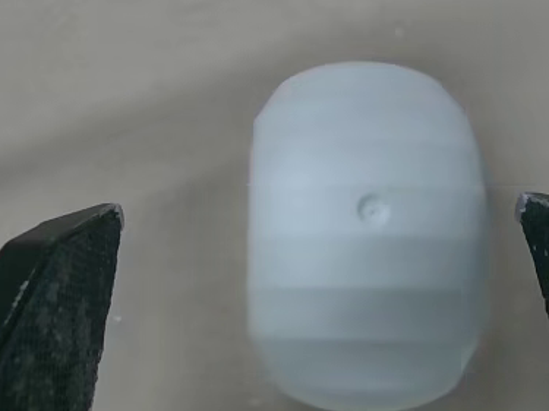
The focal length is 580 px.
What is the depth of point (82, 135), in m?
0.119
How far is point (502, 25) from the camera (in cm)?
12.1
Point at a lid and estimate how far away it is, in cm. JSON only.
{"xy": [371, 233], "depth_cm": 8.6}
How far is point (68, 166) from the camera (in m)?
0.118
